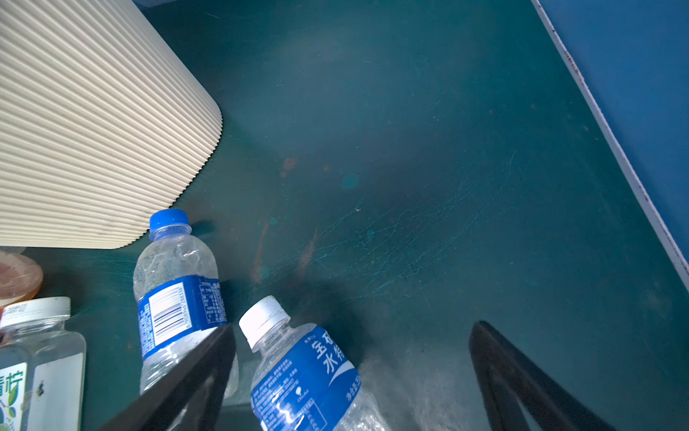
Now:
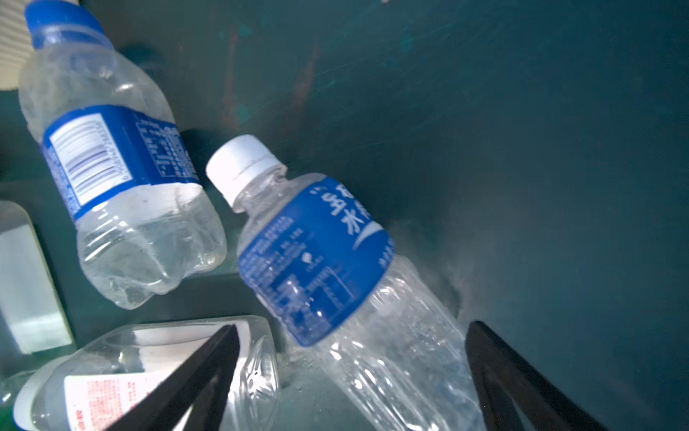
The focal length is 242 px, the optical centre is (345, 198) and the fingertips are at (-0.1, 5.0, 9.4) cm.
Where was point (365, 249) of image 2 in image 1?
[337, 385]
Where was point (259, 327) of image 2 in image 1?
out of view
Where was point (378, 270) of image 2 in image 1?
[345, 402]
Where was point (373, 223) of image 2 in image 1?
[347, 363]
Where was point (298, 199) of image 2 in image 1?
[296, 346]
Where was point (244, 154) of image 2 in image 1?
[266, 311]
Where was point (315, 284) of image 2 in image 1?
[302, 412]
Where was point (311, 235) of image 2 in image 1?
[302, 373]
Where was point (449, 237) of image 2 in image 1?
[407, 374]
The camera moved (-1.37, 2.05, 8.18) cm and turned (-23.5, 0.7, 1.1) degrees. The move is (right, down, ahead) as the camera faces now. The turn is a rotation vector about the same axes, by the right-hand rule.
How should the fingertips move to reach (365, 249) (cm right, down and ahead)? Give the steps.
Match in image 1: (337, 385)
Lens distortion: small
Without the rotation = (337, 385) rotated by (23.5, -0.7, -1.1) degrees = (338, 259)
Shift in x = 338 - 365 = -27 px
Pixels from centre = 338 - 345 = -7 px
Depth = (focal length · move right - pixels from centre · move ahead) / shift = (242 · (-1.37) - (-7) · 8.18) / (-27) = (-331.54 - (-57.26)) / (-27) = -274.28 / (-27) = 10.2 cm
Right of the camera ≈ 0.9 cm
Down from the camera ≈ 2.0 cm
Offset = (right, down, depth) - fingertips = (0.9, 2.0, 10.2) - (-0.1, 5.0, 9.4) = (1.0, -3.0, 0.8) cm
Is that point where the fingertips would close? no
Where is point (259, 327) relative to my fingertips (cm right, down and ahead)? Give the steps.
Match in image 1: out of view, so can't triangulate
Estimated depth ≈ 15.7 cm
Right of the camera ≈ -5.6 cm
Down from the camera ≈ 7.8 cm
Offset = (right, down, depth) - fingertips = (-5.6, 7.8, 15.7) - (-0.1, 5.0, 9.4) = (-5.5, 2.8, 6.3) cm
Is that point where the fingertips would close? no
